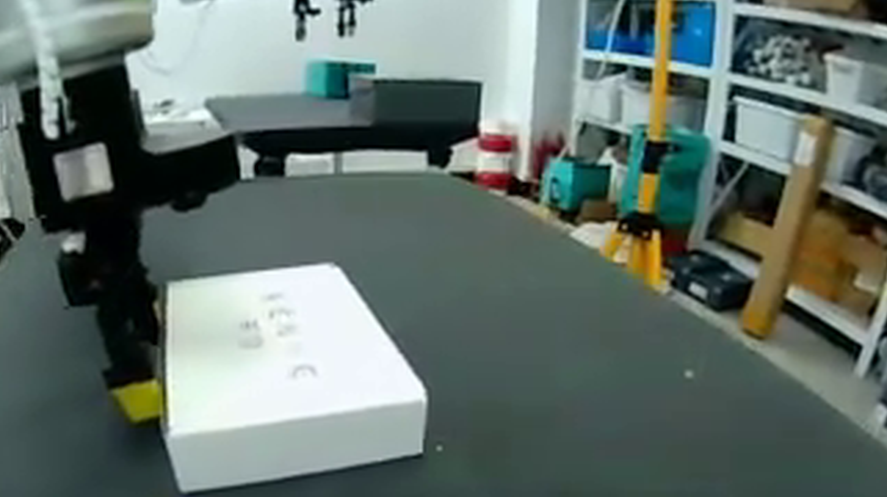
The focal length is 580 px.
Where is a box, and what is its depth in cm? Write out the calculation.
Pixel: (288, 385)
Edge pixels: (168, 389), (400, 356)
Size in the image = sqrt((400 - 168)^2 + (389 - 356)^2) = 234 px
Actual size ≈ 13.9 cm
Distance from the camera = focal length * actual size / size in the image = 580 * 13.9 / 234 = 34.5 cm
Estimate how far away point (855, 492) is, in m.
0.280
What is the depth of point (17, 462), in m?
0.307
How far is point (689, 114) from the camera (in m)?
2.665
